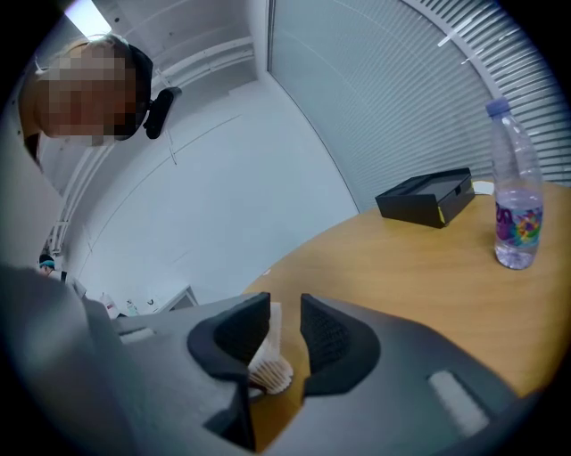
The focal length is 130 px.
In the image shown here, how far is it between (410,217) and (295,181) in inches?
45.21

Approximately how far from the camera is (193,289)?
4.226 ft

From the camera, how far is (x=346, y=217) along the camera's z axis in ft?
4.431

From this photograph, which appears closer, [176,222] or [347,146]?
[347,146]

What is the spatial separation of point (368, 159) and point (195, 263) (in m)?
1.830

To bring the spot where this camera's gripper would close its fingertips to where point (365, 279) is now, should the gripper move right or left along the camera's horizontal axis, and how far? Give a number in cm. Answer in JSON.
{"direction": "right", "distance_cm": 16.4}

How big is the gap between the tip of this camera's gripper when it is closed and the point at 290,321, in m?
0.187

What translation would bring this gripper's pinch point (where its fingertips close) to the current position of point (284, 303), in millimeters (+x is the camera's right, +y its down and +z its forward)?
(1, 134, 193)

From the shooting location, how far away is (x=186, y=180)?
4.047ft

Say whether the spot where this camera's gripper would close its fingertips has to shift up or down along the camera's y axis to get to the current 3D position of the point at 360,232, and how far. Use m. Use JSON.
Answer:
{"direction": "up", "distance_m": 0.031}

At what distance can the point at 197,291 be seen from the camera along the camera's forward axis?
1293 mm

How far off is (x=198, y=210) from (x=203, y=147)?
722 millimetres

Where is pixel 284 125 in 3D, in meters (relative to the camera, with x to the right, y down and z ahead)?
(-0.027, -1.139, 1.286)

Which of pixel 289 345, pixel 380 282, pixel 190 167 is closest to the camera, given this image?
pixel 289 345

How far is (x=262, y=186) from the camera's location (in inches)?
51.37

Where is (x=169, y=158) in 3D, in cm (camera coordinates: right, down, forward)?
(-139.8, -82.6, 119.7)

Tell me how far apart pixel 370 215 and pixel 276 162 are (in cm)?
109.5

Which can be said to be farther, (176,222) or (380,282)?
(176,222)

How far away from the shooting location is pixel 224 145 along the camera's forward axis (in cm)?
125.2

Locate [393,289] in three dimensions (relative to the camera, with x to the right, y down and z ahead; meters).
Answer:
(0.175, 0.104, 0.172)

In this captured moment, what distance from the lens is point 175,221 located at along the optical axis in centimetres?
124.5

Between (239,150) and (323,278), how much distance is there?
1.459 metres

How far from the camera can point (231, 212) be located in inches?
50.94

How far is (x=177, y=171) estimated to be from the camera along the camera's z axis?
1.218 metres

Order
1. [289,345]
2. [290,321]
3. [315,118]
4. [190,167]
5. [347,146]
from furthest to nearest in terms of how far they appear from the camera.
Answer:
[190,167], [315,118], [347,146], [290,321], [289,345]

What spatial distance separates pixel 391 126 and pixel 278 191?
3.437 feet

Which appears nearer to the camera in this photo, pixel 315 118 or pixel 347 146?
pixel 347 146
